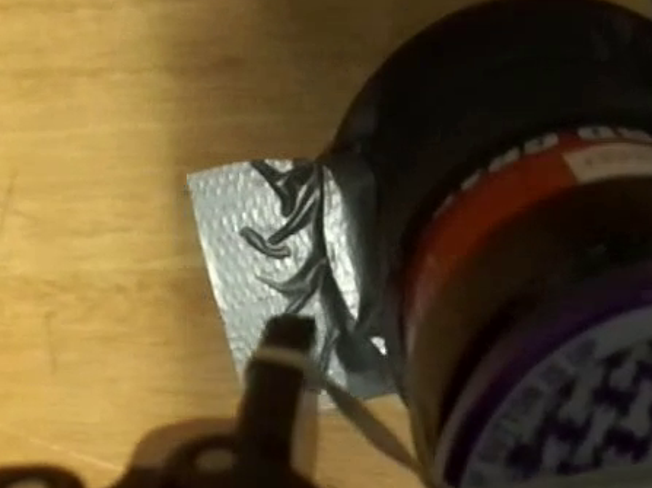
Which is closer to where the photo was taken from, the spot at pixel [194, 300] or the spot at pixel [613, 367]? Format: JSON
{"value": "spot at pixel [613, 367]"}
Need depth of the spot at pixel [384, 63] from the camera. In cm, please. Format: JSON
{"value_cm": 25.3}
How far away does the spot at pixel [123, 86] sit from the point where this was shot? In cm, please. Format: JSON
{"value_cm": 25.7}
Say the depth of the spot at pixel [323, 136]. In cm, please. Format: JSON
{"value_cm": 26.0}
